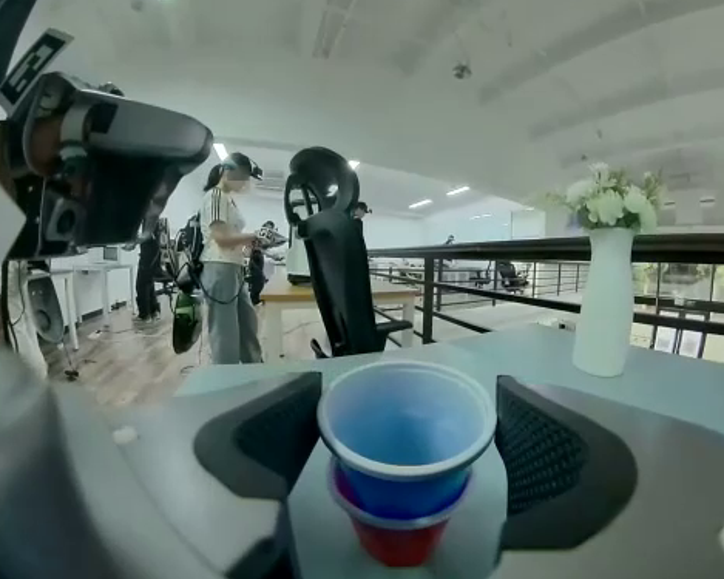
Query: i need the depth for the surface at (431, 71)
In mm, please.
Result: Around 2375 millimeters.
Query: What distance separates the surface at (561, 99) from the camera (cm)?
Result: 215.1 centimeters, roughly.
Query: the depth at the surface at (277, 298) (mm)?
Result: The depth is 1060 millimeters.
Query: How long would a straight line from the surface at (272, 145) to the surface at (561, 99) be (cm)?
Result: About 441.5 centimeters, straight-line.
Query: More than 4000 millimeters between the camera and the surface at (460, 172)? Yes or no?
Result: no
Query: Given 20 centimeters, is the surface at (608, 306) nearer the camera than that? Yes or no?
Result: no
